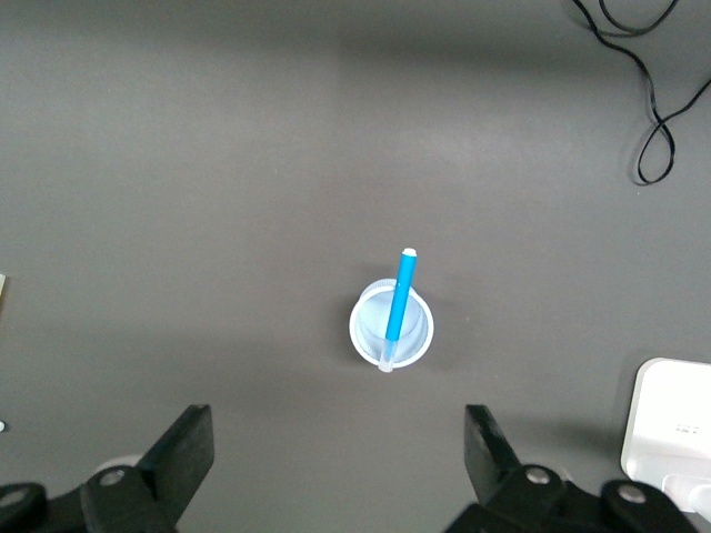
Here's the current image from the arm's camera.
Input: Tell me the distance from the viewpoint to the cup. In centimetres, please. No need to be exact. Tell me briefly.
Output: The cup has a depth from the camera of 51 centimeters.
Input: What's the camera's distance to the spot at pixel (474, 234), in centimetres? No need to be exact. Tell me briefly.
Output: From the lens, the spot at pixel (474, 234) is about 55 centimeters away.
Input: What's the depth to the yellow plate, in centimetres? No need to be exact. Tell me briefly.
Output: I can't see the yellow plate here.
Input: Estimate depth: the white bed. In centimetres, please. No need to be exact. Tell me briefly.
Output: The camera can't see the white bed from here.
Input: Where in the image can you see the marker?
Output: (396, 302)
